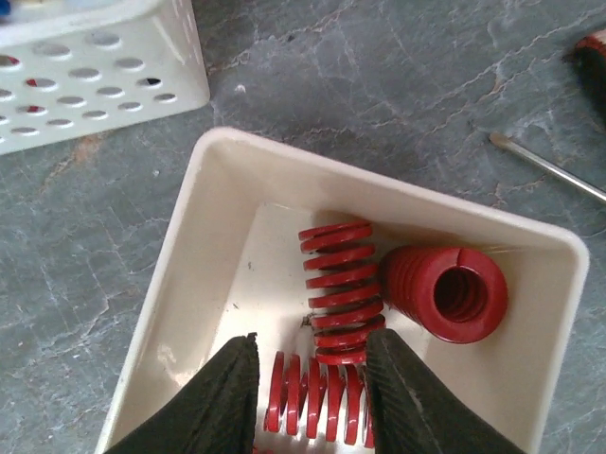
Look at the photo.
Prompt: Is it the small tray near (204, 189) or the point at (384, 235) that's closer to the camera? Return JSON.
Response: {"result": "small tray near (204, 189)"}

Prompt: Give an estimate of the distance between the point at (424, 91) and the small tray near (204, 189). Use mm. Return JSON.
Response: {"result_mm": 120}

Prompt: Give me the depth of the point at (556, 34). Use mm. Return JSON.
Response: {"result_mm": 171}

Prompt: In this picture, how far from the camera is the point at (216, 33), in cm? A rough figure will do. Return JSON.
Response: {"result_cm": 17}

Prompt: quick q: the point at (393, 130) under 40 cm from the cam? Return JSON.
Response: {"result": true}

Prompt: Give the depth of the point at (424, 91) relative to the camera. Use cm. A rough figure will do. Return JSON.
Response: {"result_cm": 17}

